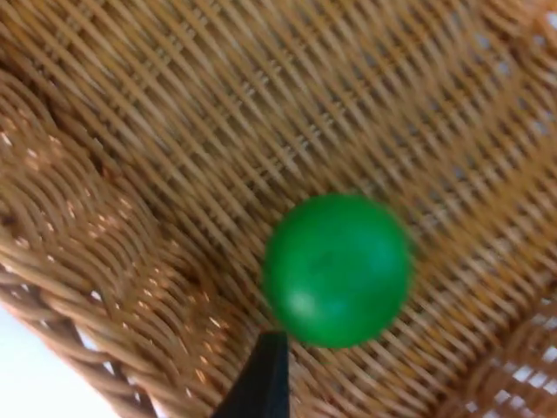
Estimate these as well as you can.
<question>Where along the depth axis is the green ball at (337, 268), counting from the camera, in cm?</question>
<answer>14.9 centimetres</answer>
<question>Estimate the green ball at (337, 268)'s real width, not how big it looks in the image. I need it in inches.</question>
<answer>1.8 inches</answer>
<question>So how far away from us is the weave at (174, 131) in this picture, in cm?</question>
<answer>17.0 centimetres</answer>
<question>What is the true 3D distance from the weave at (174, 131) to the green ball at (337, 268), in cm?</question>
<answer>6.8 centimetres</answer>
